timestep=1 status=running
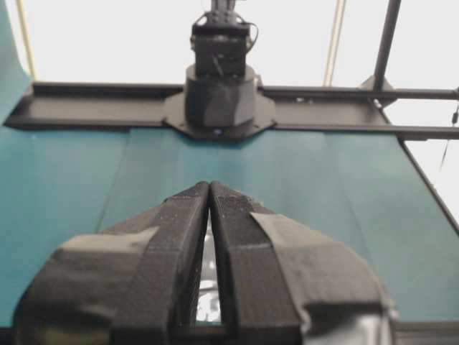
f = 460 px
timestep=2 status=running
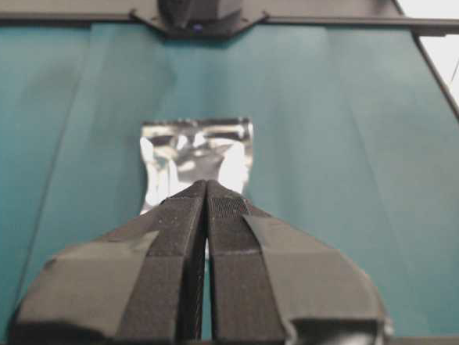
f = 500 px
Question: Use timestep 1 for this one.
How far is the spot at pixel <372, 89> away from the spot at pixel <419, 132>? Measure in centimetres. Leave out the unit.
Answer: 20.4

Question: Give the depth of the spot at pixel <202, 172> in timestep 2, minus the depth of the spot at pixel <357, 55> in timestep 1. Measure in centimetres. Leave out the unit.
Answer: -66.1

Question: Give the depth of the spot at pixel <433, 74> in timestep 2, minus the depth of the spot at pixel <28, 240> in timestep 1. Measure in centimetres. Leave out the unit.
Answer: 12.9

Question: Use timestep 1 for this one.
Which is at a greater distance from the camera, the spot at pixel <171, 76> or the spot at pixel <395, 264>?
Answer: spot at pixel <171, 76>

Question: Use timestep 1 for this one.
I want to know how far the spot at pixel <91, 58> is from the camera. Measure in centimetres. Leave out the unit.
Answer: 119.5

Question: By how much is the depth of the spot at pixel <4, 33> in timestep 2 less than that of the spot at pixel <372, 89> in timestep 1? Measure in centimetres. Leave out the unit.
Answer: 29.3

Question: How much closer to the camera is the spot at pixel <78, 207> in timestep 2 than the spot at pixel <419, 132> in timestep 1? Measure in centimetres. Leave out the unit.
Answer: 37.5

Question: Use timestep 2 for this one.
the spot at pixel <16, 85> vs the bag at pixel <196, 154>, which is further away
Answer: spot at pixel <16, 85>

